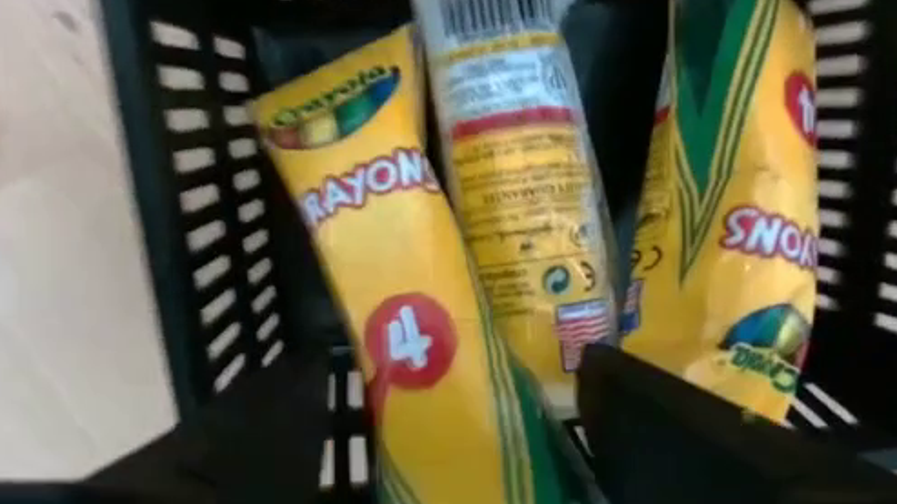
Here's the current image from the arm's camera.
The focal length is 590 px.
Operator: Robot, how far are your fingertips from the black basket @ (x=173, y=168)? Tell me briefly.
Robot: approx 5.8 cm
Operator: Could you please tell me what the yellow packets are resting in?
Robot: A dark plastic basket
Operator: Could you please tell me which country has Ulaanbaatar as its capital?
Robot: Ulaanbaatar is the capital of Mongolia.
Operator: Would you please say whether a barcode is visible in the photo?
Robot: Yes, it is.
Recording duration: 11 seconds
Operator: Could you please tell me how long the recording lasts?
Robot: The recording lasts 11 seconds.
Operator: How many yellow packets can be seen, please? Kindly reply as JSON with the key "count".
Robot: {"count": 3}
